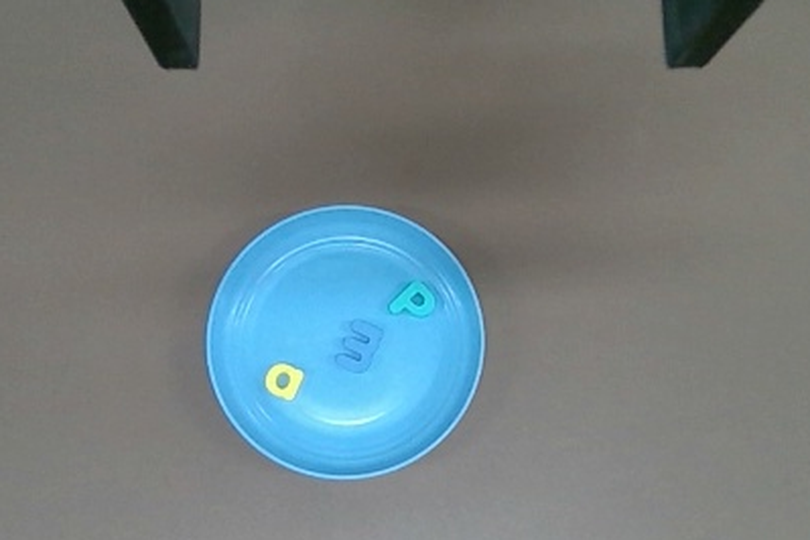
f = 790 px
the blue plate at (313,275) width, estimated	20cm.
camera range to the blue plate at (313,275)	58cm.
